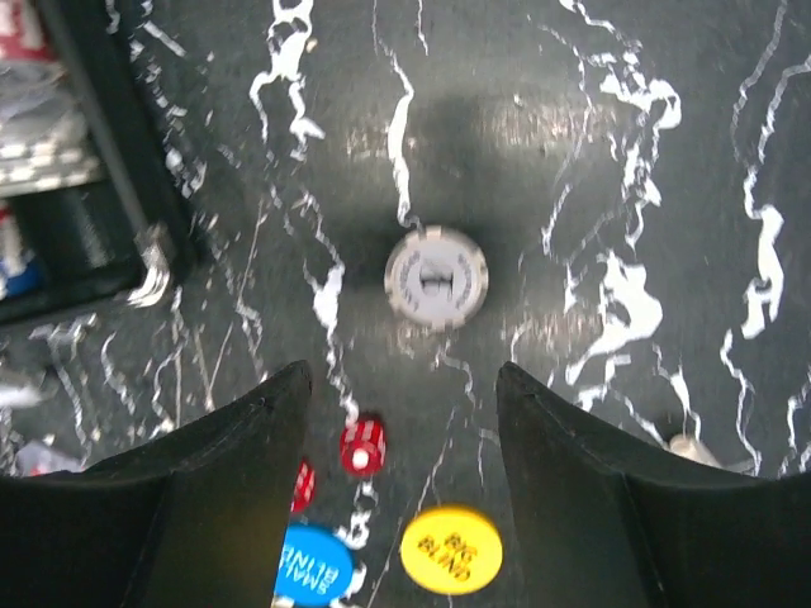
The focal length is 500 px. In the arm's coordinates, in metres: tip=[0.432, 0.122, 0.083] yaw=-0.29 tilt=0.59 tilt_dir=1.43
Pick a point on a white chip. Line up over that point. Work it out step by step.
White chip: pixel (437, 281)
Spot straight below the gripper: (414, 322)
Gap right in the image ≈ 0.008 m
Gap up in the image ≈ 0.017 m
Image right, in the arm's axes = (cos(yaw), sin(yaw)) = (cos(-0.29), sin(-0.29)) = (0.958, -0.286)
Image up, in the arm's axes = (-sin(yaw), cos(yaw)) = (0.286, 0.958)
Move = gap right * image right + gap up * image up = 0.008 * (0.958, -0.286) + 0.017 * (0.286, 0.958) = (0.013, 0.014) m
Target = tip + move = (0.432, 0.122) + (0.013, 0.014) = (0.445, 0.136) m
Distance to move = sqrt(0.013^2 + 0.014^2) = 0.019 m
Lined up to begin with (within 0.02 m)? 0.019 < 0.02, so yes
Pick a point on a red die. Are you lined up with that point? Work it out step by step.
Red die: pixel (361, 437)
Spot straight below the gripper: (414, 322)
Gap right in the image ≈ -0.024 m
Gap up in the image ≈ -0.056 m
Image right, in the arm's axes = (cos(yaw), sin(yaw)) = (cos(-0.29), sin(-0.29)) = (0.958, -0.286)
Image up, in the arm's axes = (-sin(yaw), cos(yaw)) = (0.286, 0.958)
Move = gap right * image right + gap up * image up = -0.024 * (0.958, -0.286) + (-0.056) * (0.286, 0.958) = (-0.039, -0.047) m
Target = tip + move = (0.432, 0.122) + (-0.039, -0.047) = (0.393, 0.075) m
Distance to move = sqrt((-0.039)^2 + (-0.047)^2) = 0.061 m
Lined up (within 0.02 m)? 0.061 >= 0.02, so no
